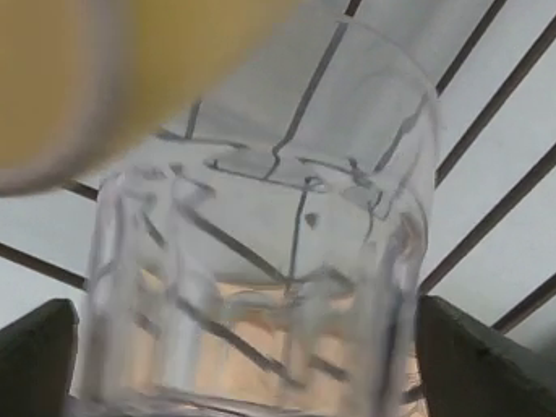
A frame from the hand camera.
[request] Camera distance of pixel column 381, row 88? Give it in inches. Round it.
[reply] Maybe 8 in.
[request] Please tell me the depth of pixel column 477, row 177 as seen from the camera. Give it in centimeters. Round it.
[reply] It's roughly 22 cm from the lens.
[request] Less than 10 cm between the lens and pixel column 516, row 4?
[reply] nope
